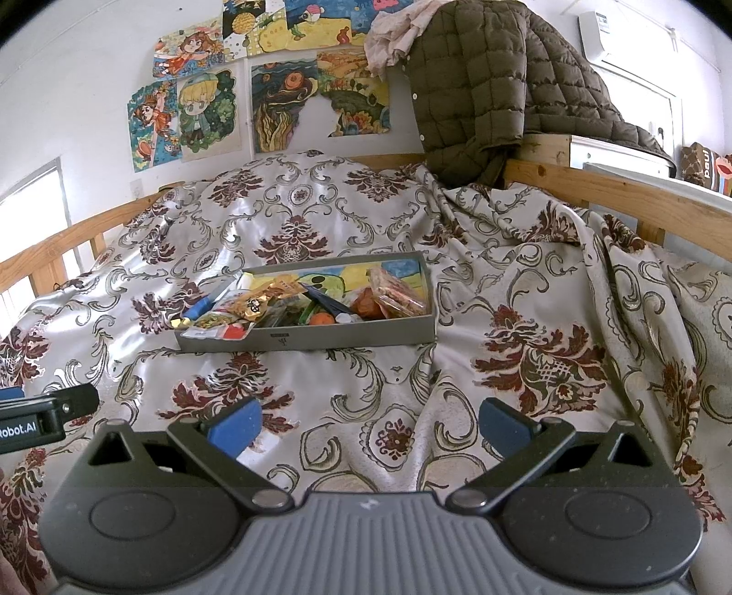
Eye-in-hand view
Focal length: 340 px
1. Can you see whether the olive quilted jacket near (481, 92) or the spot near (254, 305) is farther from the camera?
olive quilted jacket
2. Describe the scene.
A shallow grey box full of assorted packaged items sits on pale fabric with dark red floral patterns. Behind it are a wooden rail, a dark puffy jacket and colourful pictures on a white wall. A gripper with two open blue-padded fingers is in the foreground.
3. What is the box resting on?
A patterned fabric cover
4. Give me the direct distance from the shallow grey box near (348, 337) to the olive quilted jacket near (481, 92). I need it in metres. A rough figure will do.
0.70
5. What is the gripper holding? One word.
Nothing
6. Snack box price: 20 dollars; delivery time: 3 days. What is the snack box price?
20 dollars
